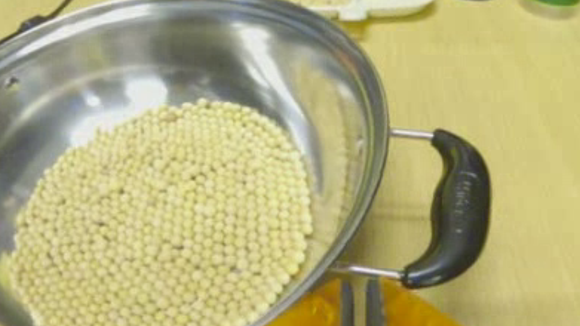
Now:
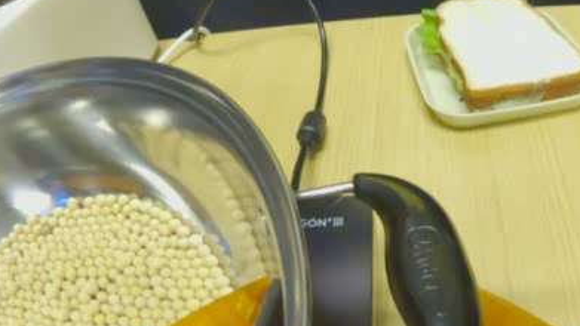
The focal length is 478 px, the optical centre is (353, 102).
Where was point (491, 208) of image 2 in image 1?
hidden
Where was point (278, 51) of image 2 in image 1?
out of view
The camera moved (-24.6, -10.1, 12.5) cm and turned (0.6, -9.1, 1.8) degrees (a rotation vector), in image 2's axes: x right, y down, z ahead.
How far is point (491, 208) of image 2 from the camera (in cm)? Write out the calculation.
In image 1: hidden, so can't triangulate
Depth by eye: about 28.9 cm
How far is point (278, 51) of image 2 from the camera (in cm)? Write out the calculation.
In image 1: out of view, so can't triangulate
Depth by eye: about 48.5 cm
